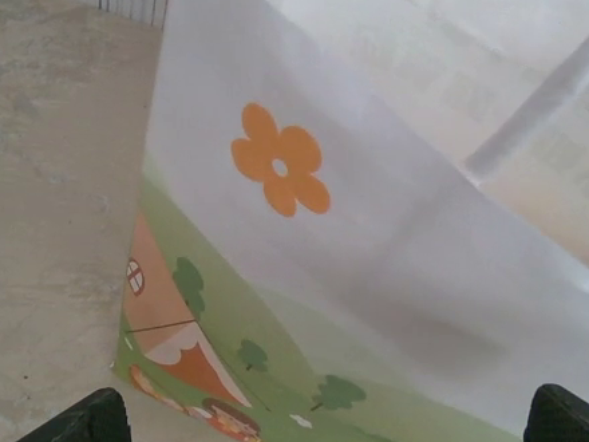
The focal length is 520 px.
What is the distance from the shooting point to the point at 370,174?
0.306 feet

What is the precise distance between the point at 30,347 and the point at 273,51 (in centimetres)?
27.2

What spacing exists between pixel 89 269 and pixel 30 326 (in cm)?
4.8

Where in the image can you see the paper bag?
[340, 316]

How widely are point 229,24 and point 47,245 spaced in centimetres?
28.4

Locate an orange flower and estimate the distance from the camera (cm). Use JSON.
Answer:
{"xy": [280, 176], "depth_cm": 10.7}

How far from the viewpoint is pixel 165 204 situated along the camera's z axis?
0.148 meters

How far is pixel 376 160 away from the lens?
91 millimetres

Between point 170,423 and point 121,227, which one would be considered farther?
point 121,227

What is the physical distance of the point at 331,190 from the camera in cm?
10.1

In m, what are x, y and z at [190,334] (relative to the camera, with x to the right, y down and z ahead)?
(-0.039, 0.043, 0.198)

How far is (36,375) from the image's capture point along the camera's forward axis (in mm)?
293

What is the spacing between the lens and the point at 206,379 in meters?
0.226

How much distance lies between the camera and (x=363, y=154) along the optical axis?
0.092 meters

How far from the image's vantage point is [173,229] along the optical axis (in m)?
0.154

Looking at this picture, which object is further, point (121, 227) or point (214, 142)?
point (121, 227)

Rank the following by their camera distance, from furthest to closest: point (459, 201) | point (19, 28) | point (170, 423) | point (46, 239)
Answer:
point (19, 28) → point (46, 239) → point (170, 423) → point (459, 201)

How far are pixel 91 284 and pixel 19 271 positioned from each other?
0.042m

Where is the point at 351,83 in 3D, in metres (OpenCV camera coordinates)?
(0.010, -0.023, 0.088)
